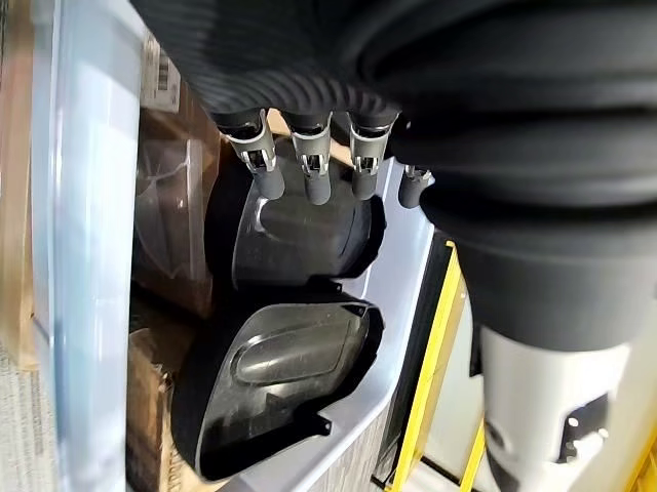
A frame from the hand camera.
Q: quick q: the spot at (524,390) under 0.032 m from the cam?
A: No
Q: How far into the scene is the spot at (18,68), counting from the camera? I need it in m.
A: 0.290 m
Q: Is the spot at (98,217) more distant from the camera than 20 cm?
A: No
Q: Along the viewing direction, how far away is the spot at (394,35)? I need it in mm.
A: 51 mm
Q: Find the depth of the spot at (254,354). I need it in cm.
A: 27.0 cm
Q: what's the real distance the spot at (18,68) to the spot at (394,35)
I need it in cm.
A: 41.0 cm
